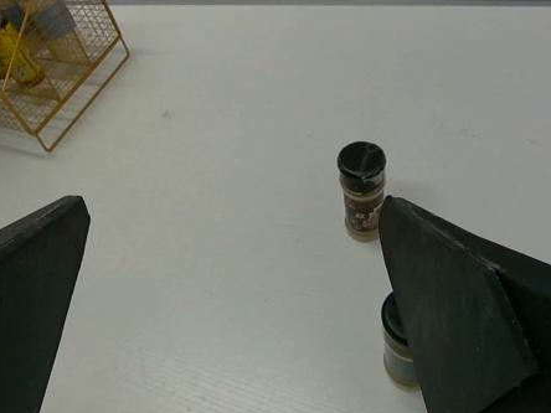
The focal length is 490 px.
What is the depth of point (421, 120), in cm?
55.6
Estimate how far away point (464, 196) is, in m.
0.479
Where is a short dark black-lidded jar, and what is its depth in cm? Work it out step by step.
Pixel: (362, 160)
Opposite edges: (344, 191), (382, 191)
Size in pixels = 382 - 344 = 38 px
True size ≈ 3.3 cm
Distance = focal length * true size / size in pixels = 490 * 3.3 / 38 = 42.6 cm
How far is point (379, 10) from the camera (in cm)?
70.8
